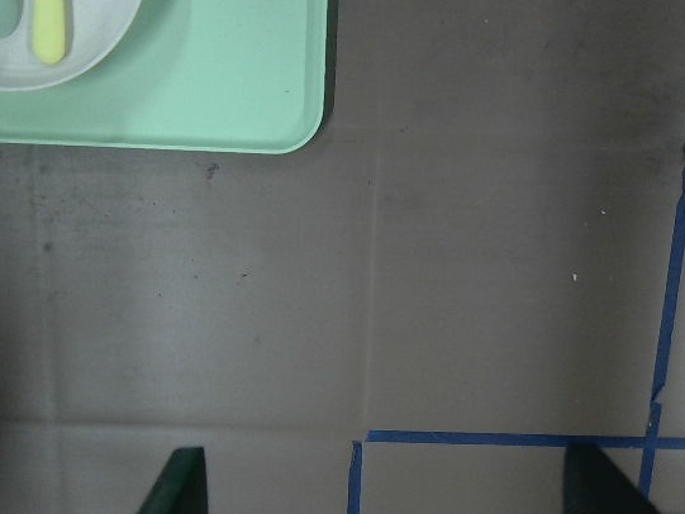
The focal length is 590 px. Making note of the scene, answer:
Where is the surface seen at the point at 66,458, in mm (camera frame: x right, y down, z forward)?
(-224, 164, 477)

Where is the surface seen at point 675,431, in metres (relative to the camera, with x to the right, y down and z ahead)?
(0.271, 0.142, 0.482)

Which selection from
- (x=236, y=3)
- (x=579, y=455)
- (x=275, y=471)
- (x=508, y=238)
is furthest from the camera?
(x=275, y=471)

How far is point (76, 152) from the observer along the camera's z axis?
0.429 metres

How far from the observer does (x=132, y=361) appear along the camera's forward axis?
1.514ft

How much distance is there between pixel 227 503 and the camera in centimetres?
48.8

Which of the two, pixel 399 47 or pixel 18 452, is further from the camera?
pixel 18 452

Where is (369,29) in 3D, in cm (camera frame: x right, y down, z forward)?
(1.9, -16.2, 41.6)

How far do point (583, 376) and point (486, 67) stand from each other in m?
0.252

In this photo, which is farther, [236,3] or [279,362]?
[279,362]

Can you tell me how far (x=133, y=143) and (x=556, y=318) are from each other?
0.347m

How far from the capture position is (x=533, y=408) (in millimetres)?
476

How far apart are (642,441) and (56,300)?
1.579ft

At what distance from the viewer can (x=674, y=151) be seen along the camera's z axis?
43.6 centimetres

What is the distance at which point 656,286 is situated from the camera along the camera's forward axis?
45.7 cm

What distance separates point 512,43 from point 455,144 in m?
0.081

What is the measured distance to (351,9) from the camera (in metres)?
0.413

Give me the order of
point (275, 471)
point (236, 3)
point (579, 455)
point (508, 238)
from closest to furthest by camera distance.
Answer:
point (579, 455)
point (236, 3)
point (508, 238)
point (275, 471)

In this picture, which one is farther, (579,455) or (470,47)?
(470,47)

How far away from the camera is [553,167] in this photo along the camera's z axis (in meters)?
0.437

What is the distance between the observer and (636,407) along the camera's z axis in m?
0.477

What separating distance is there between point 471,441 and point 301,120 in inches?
11.35

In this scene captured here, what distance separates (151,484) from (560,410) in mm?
338
